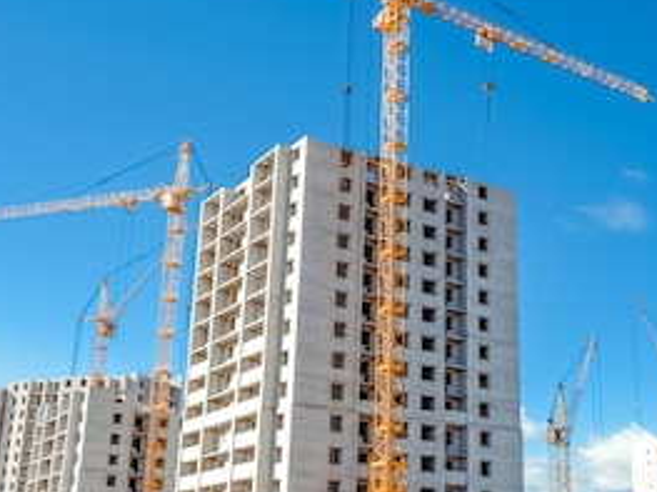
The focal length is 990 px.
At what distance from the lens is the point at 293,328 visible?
258 feet

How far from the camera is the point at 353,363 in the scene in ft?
262

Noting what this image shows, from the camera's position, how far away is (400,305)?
78860 mm

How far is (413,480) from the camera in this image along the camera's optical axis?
76953 millimetres

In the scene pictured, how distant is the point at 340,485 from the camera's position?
7621cm

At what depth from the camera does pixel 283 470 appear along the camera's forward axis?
75.2m

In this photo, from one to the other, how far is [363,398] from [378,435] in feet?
16.4

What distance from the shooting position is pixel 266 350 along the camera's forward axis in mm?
80538

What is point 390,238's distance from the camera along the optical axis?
78217 mm

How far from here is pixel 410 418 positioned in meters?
78.7

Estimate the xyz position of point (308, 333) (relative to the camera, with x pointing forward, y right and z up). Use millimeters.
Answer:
(78333, -1420, -7030)

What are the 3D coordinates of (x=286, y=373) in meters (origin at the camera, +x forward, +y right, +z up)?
(78.76, -3.17, -10.18)

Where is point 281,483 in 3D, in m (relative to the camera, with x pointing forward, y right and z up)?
(75.47, -3.40, -17.96)
